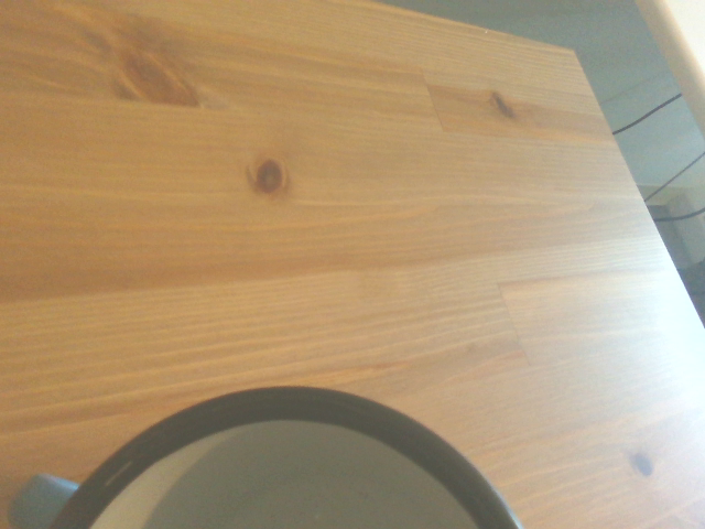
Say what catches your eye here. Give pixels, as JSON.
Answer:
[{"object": "mug", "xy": [299, 467]}]

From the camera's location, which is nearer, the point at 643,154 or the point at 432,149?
the point at 432,149

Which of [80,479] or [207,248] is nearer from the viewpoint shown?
[80,479]

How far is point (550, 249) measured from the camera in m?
0.395

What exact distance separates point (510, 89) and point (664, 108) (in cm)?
107.0

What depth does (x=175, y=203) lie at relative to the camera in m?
0.268

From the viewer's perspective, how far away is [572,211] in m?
0.424

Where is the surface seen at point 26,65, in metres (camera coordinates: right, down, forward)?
(-0.122, -0.079, 0.255)

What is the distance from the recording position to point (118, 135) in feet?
0.869

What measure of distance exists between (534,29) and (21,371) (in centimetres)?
94.9

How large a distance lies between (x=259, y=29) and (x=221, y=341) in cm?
16.7

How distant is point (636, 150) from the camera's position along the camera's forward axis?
1477 millimetres

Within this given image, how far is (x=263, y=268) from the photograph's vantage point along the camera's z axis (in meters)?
0.279

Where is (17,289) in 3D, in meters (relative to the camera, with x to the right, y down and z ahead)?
(-0.110, 0.006, 0.222)

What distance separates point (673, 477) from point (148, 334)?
29.4 centimetres

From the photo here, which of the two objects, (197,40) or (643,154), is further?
(643,154)

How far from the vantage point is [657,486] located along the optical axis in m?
0.357

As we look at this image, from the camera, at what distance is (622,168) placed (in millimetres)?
484
